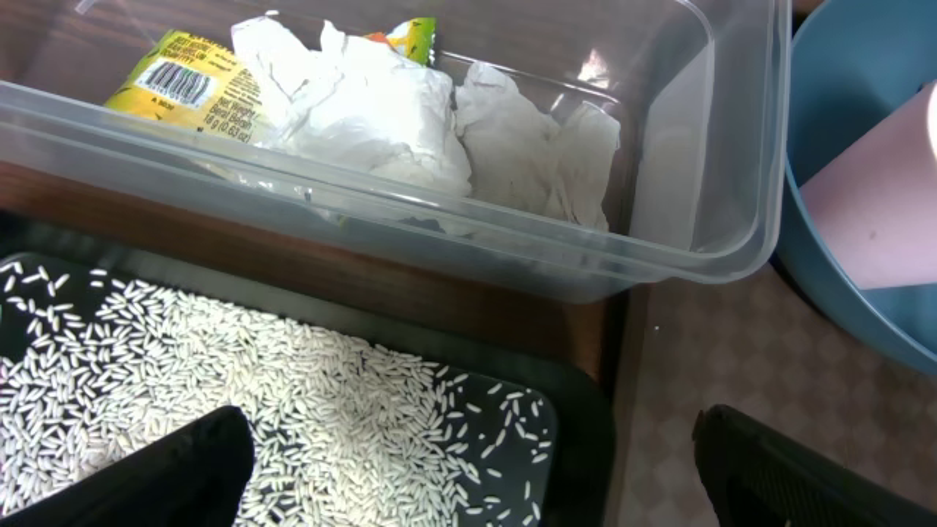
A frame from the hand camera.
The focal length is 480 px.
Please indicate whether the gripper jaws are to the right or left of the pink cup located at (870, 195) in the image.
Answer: left
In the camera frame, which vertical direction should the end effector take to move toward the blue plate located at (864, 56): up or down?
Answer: up
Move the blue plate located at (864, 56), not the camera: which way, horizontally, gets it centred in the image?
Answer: left
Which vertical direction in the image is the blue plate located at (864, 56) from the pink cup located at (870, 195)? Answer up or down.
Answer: up
